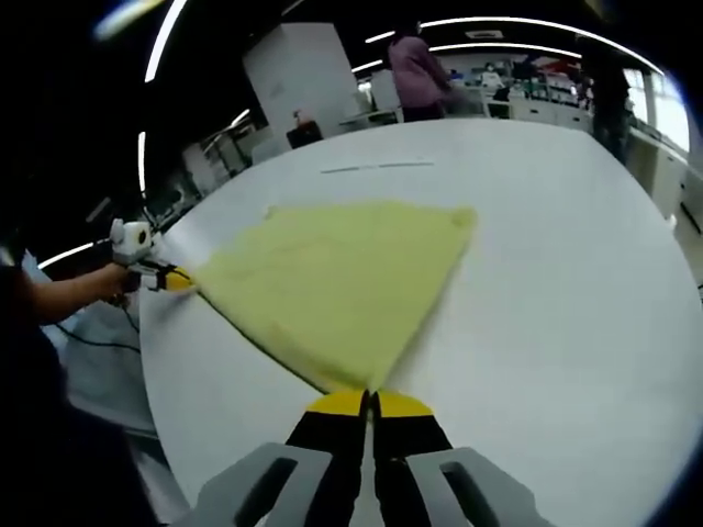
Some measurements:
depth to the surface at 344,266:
211 millimetres.
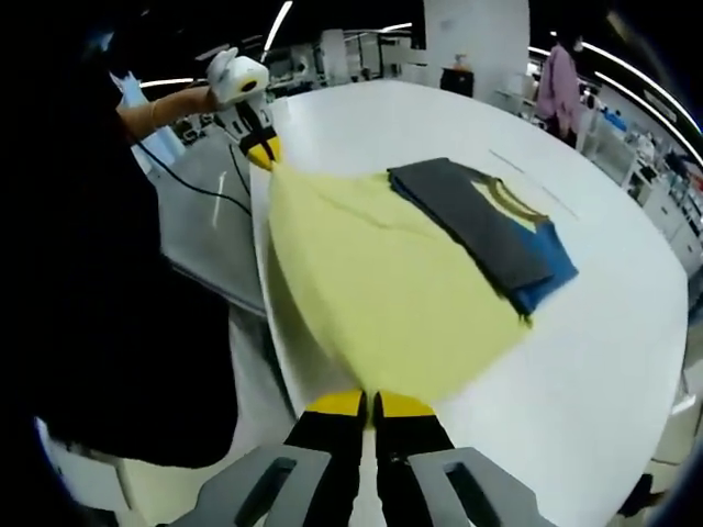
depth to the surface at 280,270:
291 millimetres.
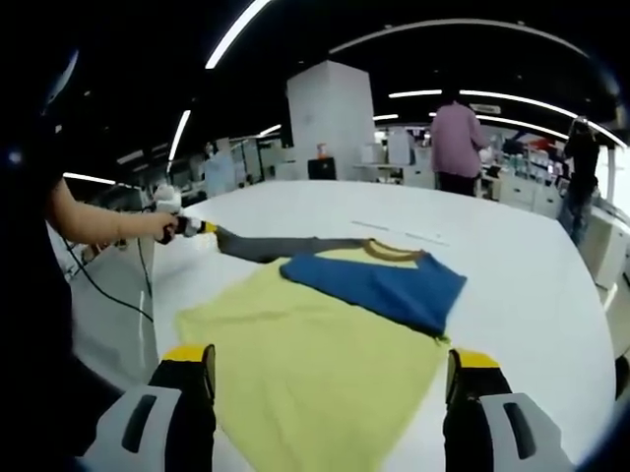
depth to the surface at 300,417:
151 millimetres.
